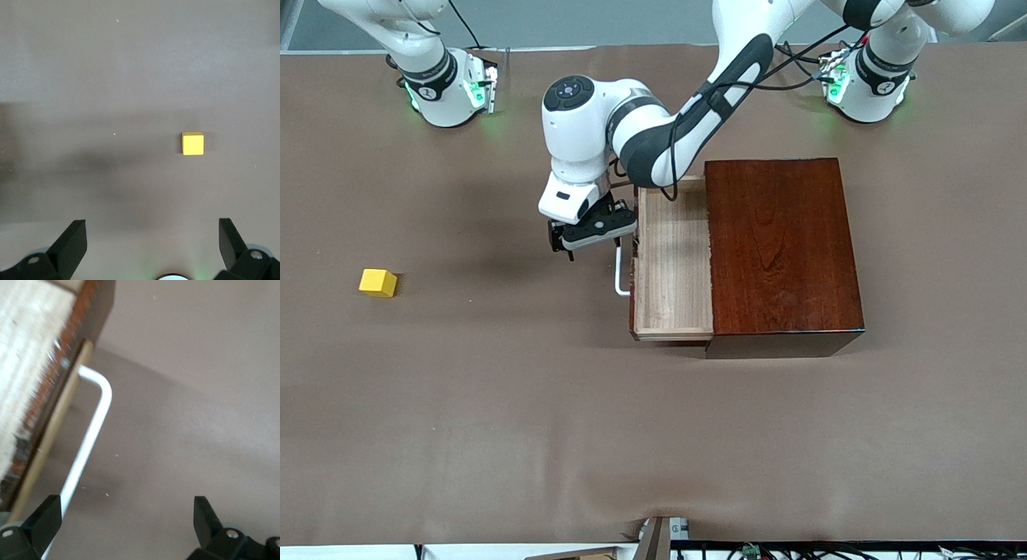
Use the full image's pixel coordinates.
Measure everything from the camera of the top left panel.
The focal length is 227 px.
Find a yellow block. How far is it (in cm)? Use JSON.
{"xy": [192, 143], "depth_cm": 55.2}
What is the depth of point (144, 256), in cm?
69.0
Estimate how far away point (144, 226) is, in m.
0.664
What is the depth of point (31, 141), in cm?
60.4
